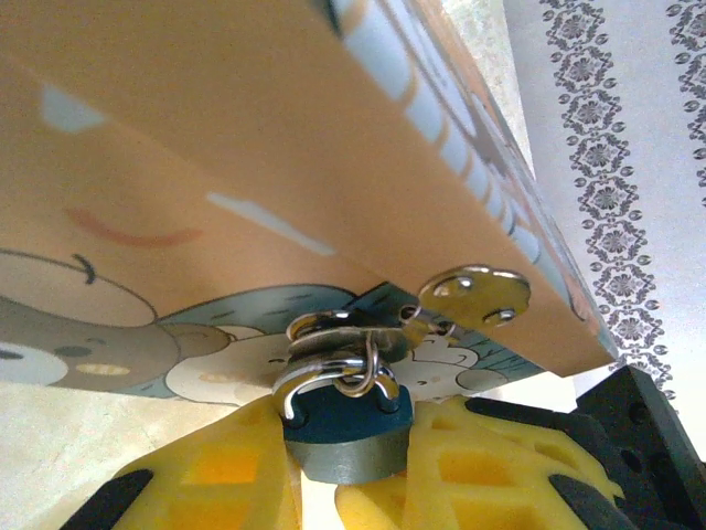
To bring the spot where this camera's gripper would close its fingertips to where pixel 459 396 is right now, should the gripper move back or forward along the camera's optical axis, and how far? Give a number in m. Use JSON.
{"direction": "forward", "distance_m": 0.024}

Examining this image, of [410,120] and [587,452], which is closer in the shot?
[410,120]

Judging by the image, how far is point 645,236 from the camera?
0.562m

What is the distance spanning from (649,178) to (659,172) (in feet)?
0.039

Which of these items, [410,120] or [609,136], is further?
[609,136]

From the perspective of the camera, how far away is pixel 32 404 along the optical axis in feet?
0.318

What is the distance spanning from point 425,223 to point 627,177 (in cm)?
64.7

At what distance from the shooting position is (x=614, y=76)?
0.568 metres

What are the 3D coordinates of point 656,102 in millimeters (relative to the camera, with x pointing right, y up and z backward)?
(395, 211, -545)

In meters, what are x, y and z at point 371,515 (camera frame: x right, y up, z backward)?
(0.006, -0.056, -0.099)

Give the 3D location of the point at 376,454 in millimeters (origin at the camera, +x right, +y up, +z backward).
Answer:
(6, -34, -79)

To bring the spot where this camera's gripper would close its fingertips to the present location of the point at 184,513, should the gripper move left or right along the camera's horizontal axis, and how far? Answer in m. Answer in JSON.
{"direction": "left", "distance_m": 0.023}

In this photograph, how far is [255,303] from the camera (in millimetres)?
62

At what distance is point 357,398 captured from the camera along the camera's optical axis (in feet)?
0.263

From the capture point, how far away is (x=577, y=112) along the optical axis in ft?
1.955

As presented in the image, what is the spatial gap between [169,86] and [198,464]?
56 mm

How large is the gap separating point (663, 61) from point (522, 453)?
0.663m

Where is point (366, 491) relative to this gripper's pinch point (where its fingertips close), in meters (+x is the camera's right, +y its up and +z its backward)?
(0.004, -0.017, -0.006)

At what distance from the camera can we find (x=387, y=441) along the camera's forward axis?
77 millimetres

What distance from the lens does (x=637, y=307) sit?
573 mm

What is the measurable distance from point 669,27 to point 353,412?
686 millimetres

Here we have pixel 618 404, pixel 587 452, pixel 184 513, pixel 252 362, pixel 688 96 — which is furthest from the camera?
pixel 688 96

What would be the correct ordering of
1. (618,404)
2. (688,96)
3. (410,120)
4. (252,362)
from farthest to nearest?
(688,96) > (618,404) > (252,362) > (410,120)

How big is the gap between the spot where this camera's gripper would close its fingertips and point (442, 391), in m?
0.032

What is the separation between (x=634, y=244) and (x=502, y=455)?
61.9 cm

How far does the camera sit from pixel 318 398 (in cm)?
8.0

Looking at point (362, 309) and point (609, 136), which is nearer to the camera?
point (362, 309)
